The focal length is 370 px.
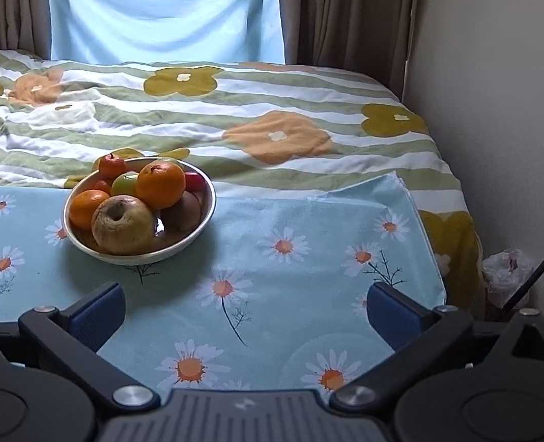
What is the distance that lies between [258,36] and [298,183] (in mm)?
1067

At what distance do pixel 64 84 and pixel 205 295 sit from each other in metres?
1.172

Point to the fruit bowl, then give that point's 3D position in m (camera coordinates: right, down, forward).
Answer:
(208,208), at (-0.077, -0.016, 0.459)

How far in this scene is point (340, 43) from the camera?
148.2cm

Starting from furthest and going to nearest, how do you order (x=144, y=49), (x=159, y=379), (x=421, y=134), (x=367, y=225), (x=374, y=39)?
1. (x=144, y=49)
2. (x=374, y=39)
3. (x=421, y=134)
4. (x=367, y=225)
5. (x=159, y=379)

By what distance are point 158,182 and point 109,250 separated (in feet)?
0.319

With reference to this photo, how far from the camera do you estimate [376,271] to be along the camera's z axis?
17.44 inches

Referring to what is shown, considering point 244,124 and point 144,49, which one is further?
point 144,49

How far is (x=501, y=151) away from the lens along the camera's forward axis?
2.934ft

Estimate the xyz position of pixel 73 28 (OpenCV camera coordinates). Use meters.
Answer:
(-0.941, -0.915, 1.460)

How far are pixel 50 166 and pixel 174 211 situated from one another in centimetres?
63.5

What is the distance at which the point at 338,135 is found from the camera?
3.384 ft

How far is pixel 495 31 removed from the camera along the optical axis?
833mm

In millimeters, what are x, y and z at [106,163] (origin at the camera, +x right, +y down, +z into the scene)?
(-226, -78, 482)

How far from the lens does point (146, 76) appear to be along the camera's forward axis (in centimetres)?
122.7

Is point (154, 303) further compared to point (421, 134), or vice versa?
point (421, 134)

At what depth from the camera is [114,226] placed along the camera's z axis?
0.381m

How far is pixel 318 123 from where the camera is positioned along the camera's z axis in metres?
1.069
